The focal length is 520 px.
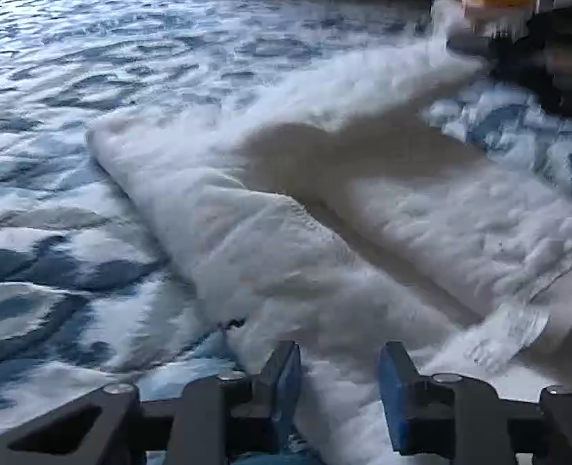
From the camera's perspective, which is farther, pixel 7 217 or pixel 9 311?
pixel 7 217

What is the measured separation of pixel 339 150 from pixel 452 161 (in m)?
0.057

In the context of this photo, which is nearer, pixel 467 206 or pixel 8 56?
pixel 467 206

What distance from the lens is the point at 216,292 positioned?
0.624 feet

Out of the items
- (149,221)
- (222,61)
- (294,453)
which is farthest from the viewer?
(222,61)

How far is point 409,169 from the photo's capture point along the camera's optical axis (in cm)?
24.3

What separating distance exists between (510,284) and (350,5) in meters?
0.749

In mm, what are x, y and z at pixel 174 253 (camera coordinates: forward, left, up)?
(215, 47, -9)

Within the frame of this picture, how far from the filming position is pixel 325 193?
24.0cm

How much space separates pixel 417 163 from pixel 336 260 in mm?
92

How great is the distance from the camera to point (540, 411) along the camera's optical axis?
0.273 ft

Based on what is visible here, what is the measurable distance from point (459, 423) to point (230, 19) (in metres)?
0.671

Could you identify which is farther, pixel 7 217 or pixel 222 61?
pixel 222 61

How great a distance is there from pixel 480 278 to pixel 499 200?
0.051 m

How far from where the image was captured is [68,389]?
0.545ft

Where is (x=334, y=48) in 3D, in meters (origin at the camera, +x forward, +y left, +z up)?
(0.566, -0.052, 0.210)

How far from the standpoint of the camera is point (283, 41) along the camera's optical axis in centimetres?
57.7

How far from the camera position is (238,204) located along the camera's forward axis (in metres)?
0.203

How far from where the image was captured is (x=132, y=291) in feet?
0.691

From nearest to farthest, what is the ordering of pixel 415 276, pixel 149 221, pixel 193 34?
pixel 415 276
pixel 149 221
pixel 193 34

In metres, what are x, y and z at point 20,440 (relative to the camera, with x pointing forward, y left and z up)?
(0.072, 0.044, -0.033)

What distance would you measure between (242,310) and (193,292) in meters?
0.043

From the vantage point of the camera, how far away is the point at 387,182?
23.6 centimetres
